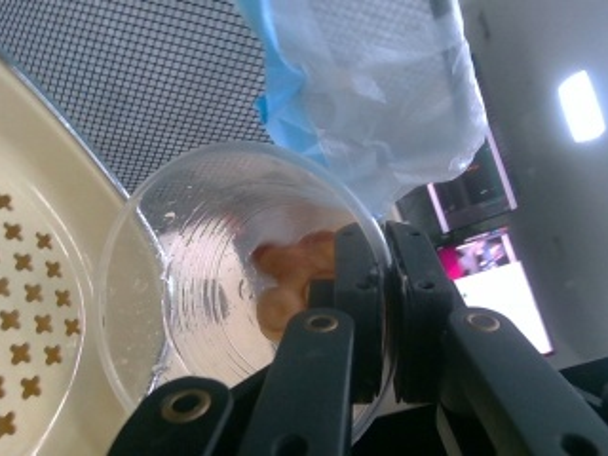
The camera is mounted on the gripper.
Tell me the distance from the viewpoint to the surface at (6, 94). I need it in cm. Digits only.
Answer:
14.4
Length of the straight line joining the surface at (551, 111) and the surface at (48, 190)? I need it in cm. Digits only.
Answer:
387.8
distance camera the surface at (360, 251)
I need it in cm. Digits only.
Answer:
9.5
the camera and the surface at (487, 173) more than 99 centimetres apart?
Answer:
yes
